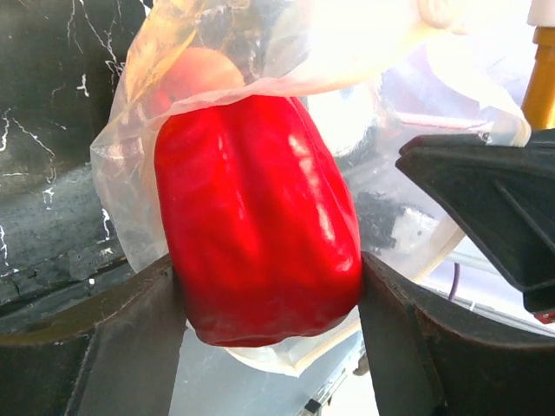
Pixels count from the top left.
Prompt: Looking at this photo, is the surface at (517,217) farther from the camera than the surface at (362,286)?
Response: Yes

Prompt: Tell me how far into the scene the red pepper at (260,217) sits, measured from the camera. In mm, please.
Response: 112 mm

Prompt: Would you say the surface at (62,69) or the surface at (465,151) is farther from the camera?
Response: The surface at (62,69)

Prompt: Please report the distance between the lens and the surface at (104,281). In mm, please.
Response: 346 mm

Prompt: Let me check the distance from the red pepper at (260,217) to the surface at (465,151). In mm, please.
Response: 87 mm

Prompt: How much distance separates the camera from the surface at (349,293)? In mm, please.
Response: 117 mm

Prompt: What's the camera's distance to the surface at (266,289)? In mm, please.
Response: 113 mm

